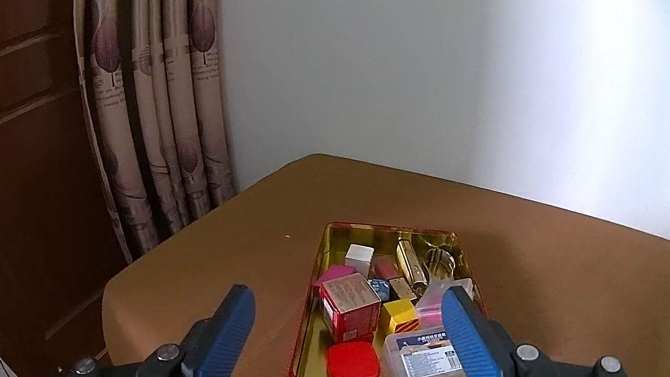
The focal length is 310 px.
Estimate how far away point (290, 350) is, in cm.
31.0
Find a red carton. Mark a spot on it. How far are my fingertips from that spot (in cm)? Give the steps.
Where the fingertips would meet: pixel (347, 279), depth: about 13.1 cm
Red carton: pixel (351, 304), depth: about 28.4 cm
Forward = object depth - fingertip depth = 28.4 - 13.1 = 15.3 cm
Right of the fingertips: about 0.3 cm
Down from the fingertips: about 6.6 cm
Total distance = sqrt(forward^2 + right^2 + down^2) = sqrt(15.3^2 + 0.3^2 + 6.6^2) = 16.7 cm
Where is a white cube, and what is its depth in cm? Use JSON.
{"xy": [359, 256], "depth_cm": 39.3}
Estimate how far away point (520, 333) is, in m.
0.324
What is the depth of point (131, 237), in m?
0.744
